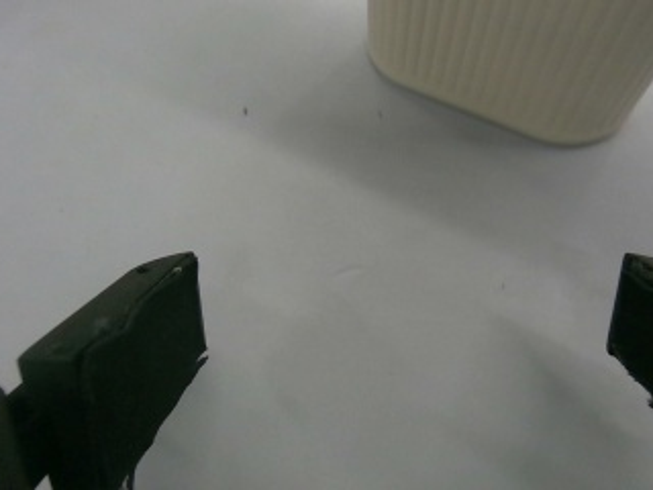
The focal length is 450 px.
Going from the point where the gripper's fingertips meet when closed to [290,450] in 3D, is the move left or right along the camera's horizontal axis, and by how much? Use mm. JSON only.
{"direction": "left", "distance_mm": 27}

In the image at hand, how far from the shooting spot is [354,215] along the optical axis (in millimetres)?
136

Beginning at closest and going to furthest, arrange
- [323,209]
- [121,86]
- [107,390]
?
[107,390] < [323,209] < [121,86]

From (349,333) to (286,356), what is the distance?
0.057 feet

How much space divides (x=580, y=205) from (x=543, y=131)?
27 mm

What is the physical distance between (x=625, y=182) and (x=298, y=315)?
0.364ft

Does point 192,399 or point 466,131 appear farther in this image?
point 466,131

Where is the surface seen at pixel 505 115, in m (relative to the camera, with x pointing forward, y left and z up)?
(0.142, -0.059, 0.043)

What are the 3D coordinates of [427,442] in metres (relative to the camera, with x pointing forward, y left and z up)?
(0.104, -0.024, -0.047)

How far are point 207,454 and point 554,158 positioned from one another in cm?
13.4

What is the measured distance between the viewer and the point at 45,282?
13.4 centimetres

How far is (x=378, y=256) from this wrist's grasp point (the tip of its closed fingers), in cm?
1.8

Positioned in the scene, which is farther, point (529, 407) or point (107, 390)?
point (529, 407)

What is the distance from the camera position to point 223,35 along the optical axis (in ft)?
0.606

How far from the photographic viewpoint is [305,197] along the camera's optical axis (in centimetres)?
14.1

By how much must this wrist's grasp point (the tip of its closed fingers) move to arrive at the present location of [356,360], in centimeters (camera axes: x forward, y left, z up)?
(0.4, 1.1, -2.3)

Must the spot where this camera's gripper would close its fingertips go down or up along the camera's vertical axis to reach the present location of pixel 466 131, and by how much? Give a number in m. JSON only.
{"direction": "up", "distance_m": 0.046}

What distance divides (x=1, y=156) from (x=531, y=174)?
0.584ft

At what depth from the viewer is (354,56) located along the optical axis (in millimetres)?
173

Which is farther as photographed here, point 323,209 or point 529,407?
point 323,209

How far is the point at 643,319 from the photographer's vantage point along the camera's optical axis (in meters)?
0.075

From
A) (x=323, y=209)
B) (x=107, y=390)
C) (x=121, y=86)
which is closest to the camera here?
(x=107, y=390)

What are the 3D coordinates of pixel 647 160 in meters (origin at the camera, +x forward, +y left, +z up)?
(0.137, -0.107, 0.028)

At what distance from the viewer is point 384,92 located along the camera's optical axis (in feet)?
0.529

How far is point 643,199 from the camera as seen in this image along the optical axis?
0.428ft

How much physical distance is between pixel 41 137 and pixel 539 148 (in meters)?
0.172

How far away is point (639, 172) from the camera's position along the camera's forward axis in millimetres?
135
